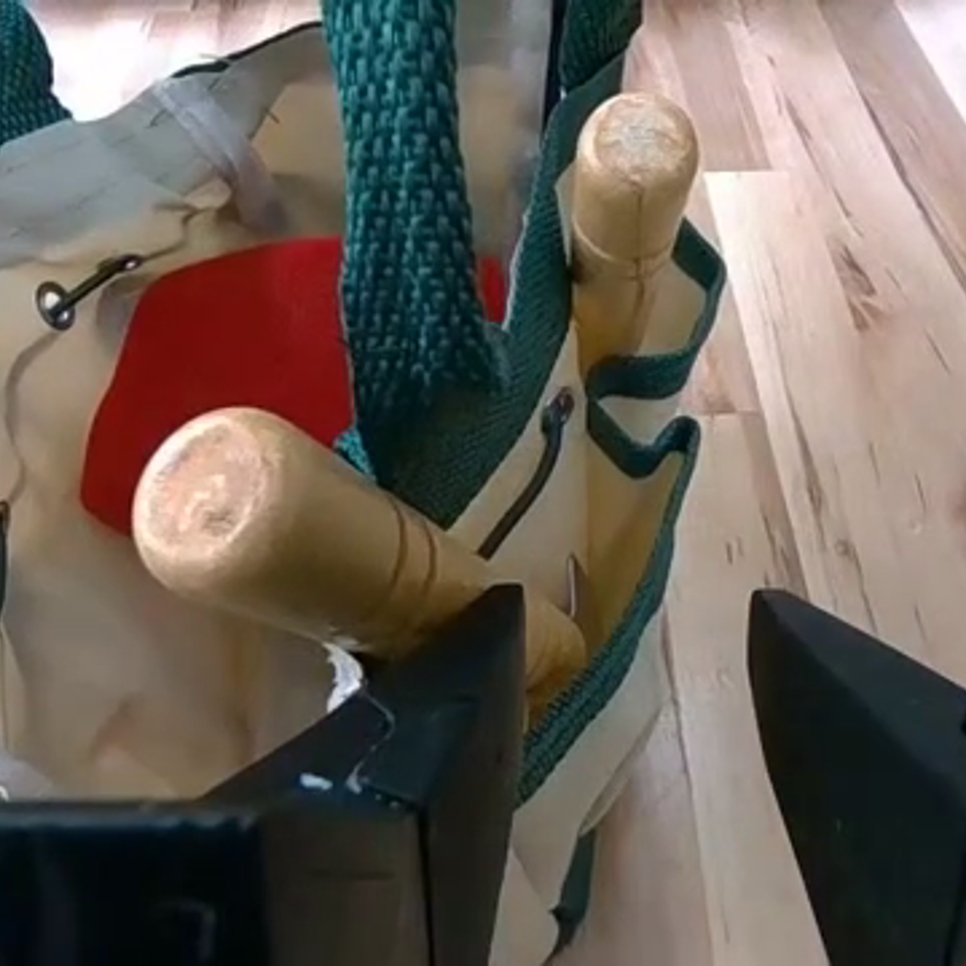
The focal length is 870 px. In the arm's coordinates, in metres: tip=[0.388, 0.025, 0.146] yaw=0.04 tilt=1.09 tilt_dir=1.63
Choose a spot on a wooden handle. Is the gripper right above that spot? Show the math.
Wooden handle: at (315, 538)
Where the gripper would land: (638, 945)
Error right in the image ≈ -0.032 m
Error up in the image ≈ -0.010 m (measured in the arm's xy plane; from this camera angle, the point appears above the landing spot)
Image right, in the arm's axes = (cos(yaw), sin(yaw)) = (cos(0.04), sin(0.04)) = (0.999, 0.040)
Image up, in the arm's axes = (-sin(yaw), cos(yaw)) = (-0.040, 0.999)
Move = error right × image right + error up × image up = -0.032 × (0.999, 0.040) + (-0.010) × (-0.040, 0.999) = (-0.032, -0.011) m
Goal = tip + move = (0.388, 0.025) + (-0.032, -0.011) = (0.356, 0.014) m
Length of the move = √((-0.032)² + (-0.011)²) = 0.034 m
Lined up (within 0.02 m)? 0.034 ≥ 0.02, so no
